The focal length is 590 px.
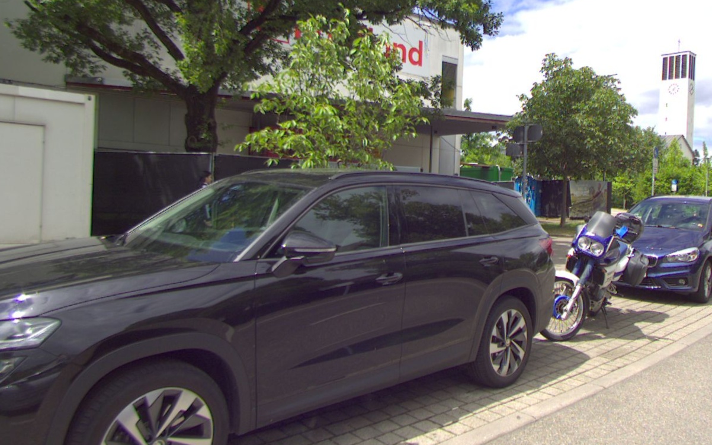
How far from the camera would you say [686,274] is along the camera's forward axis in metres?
8.02

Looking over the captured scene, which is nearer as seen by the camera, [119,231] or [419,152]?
[119,231]

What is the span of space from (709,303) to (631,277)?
215cm

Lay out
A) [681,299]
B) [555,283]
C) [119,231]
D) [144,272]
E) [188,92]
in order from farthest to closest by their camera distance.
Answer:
[188,92] > [681,299] > [555,283] > [119,231] > [144,272]

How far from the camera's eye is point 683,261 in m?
8.00

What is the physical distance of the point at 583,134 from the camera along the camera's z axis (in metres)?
21.3

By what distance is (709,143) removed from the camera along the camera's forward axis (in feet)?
168

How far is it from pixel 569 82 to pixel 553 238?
17.9 meters

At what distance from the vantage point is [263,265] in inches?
124

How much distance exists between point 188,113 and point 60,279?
1584 centimetres

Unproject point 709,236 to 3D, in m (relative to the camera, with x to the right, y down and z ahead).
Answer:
(5.31, 0.21, 8.31)

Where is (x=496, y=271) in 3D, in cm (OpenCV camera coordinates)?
(106, 36, 433)

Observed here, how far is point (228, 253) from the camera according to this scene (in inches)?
127

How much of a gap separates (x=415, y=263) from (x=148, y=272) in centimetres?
168

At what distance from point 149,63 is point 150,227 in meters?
14.6

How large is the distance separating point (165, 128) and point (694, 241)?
2066 centimetres

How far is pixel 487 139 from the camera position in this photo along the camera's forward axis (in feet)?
130

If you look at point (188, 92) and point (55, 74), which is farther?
point (55, 74)

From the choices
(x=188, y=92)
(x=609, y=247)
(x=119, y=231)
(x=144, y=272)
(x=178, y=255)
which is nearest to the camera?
(x=144, y=272)

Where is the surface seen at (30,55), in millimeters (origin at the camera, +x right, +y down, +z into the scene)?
(-11175, -5604, 21688)

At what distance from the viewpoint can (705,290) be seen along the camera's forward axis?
8176 millimetres

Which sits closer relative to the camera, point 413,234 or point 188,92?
point 413,234

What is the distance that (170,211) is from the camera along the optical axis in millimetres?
4281
